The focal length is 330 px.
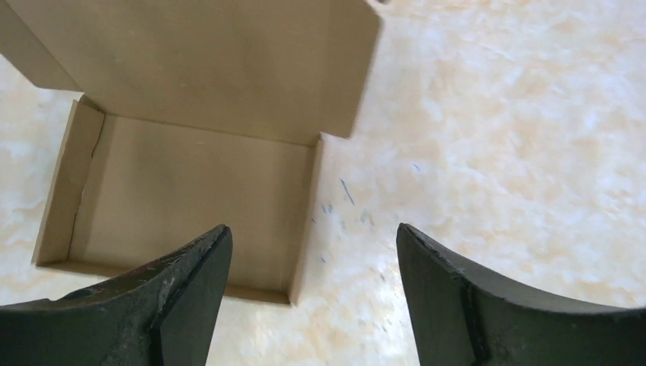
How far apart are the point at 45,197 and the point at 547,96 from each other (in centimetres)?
46.1

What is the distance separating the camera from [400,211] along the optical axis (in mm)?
289

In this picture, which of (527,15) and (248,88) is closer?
(248,88)

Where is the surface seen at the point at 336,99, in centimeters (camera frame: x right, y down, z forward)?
(0.9, -5.8, 22.2)

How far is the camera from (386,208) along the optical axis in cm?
28.9

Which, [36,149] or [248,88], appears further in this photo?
[36,149]

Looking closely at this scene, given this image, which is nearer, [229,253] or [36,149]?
[229,253]

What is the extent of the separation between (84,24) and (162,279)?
0.188 m

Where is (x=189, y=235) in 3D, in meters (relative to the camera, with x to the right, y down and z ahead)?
(-0.113, 0.043, 0.278)

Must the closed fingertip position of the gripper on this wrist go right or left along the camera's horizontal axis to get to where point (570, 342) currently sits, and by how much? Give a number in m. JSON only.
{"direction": "right", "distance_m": 0.041}

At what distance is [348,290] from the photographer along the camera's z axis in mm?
278

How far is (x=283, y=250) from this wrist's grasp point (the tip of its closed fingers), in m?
0.138

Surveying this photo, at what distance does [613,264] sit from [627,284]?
20 mm

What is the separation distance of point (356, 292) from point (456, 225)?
105mm

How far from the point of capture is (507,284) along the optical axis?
8.2cm

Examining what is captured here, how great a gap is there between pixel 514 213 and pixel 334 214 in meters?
0.162

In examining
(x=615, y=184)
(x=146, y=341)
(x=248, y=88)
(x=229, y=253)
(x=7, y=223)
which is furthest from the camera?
(x=615, y=184)

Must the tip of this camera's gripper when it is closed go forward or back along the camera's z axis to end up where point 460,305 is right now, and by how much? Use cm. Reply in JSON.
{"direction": "back", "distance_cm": 6.5}

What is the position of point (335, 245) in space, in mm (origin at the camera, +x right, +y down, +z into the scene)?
(10, 52, 283)

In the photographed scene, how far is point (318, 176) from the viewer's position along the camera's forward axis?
11.33 inches

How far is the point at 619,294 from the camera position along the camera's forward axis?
286 millimetres

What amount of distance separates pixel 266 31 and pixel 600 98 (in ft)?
1.062

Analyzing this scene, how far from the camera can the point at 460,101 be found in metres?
0.305

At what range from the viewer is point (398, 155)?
29.5cm

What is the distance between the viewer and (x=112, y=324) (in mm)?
63

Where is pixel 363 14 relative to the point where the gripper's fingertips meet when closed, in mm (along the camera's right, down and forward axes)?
(23, -102, 9)

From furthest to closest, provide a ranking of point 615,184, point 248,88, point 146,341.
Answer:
point 615,184 > point 248,88 > point 146,341
